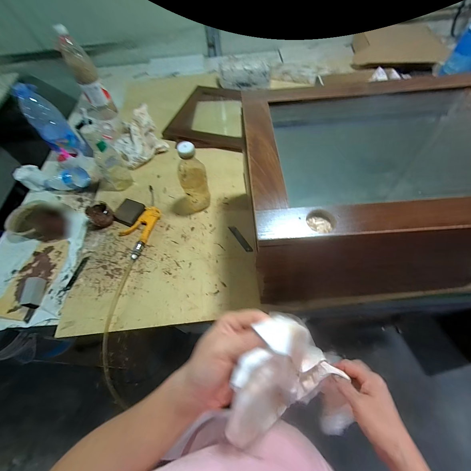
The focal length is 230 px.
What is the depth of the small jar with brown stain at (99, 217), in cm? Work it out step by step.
Endpoints: (94, 204), (106, 227)
Actual size ≈ 7.5 cm
Size in the image = sqrt((106 - 94)^2 + (227 - 204)^2) = 26 px
Depth = focal length * actual size / size in the image = 230 * 7.5 / 26 = 66.3 cm
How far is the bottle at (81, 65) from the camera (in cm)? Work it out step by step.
Endpoints: (57, 23), (110, 118)
Actual size ≈ 39.8 cm
Size in the image = sqrt((110 - 57)^2 + (118 - 23)^2) = 109 px
Depth = focal length * actual size / size in the image = 230 * 39.8 / 109 = 84.0 cm
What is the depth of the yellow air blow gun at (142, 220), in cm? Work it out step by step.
Endpoints: (149, 185), (133, 261)
Actual size ≈ 22.5 cm
Size in the image = sqrt((149 - 133)^2 + (261 - 185)^2) = 78 px
Depth = focal length * actual size / size in the image = 230 * 22.5 / 78 = 66.3 cm
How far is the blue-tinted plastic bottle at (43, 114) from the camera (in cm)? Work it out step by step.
Endpoints: (15, 83), (77, 155)
Actual size ≈ 30.9 cm
Size in the image = sqrt((77 - 15)^2 + (155 - 83)^2) = 95 px
Depth = focal length * actual size / size in the image = 230 * 30.9 / 95 = 74.8 cm
